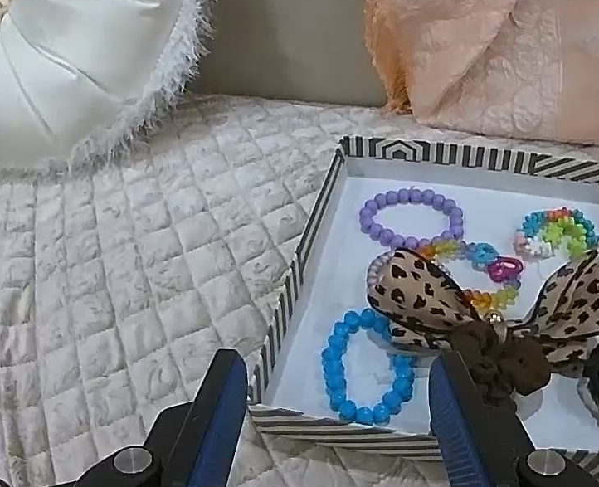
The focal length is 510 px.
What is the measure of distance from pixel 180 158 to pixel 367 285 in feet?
0.759

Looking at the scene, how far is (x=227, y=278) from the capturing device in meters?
0.345

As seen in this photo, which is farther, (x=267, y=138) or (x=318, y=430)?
(x=267, y=138)

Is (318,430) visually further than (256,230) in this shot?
No

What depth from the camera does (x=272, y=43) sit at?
51.9cm

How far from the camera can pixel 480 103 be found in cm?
43.0

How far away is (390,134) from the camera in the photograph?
1.476ft

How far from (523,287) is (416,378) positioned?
0.322ft

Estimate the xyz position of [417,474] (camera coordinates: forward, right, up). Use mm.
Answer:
(231, 57, -115)

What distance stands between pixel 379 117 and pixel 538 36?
17.1 cm

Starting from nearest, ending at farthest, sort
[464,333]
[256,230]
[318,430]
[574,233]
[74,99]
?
[318,430]
[464,333]
[574,233]
[256,230]
[74,99]

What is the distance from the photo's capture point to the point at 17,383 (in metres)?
0.291

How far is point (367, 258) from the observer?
0.335 m

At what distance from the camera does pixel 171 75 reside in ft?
1.374

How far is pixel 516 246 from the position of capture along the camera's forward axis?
1.057ft

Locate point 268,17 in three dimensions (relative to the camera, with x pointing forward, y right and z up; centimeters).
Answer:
(50.1, -3.5, 23.7)

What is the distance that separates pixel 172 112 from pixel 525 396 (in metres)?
0.444

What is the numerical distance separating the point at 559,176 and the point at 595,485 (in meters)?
0.329

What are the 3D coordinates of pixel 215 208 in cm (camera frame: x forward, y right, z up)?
(40.1, -6.7, 2.7)

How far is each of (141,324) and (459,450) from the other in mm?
270

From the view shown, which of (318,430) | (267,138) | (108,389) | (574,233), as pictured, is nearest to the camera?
(318,430)

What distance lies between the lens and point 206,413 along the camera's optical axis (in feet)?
0.301

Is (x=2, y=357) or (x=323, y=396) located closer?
(x=323, y=396)
